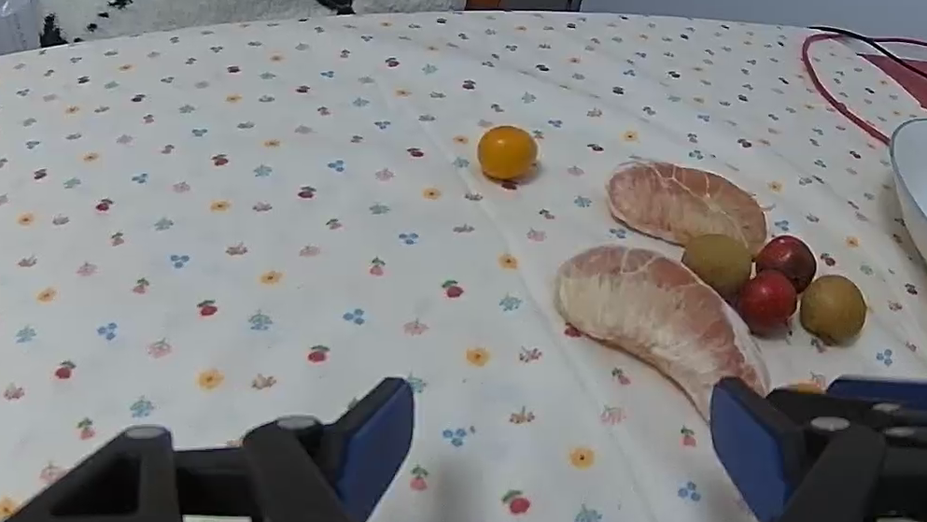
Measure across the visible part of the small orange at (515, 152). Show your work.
Physical size ≈ 2.6 cm
Opposite edges: (477, 152), (537, 152)
Size in the image = 537 - 477 = 60 px
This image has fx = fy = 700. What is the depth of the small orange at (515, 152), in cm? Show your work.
Distance from the camera = focal length * physical size / size in the image = 700 * 2.6 / 60 = 30.3 cm
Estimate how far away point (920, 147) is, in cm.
36.6
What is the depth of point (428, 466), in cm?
19.1
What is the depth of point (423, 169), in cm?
30.3
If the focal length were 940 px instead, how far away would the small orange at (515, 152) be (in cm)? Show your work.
Distance from the camera = focal length * physical size / size in the image = 940 * 2.6 / 60 = 40.7 cm
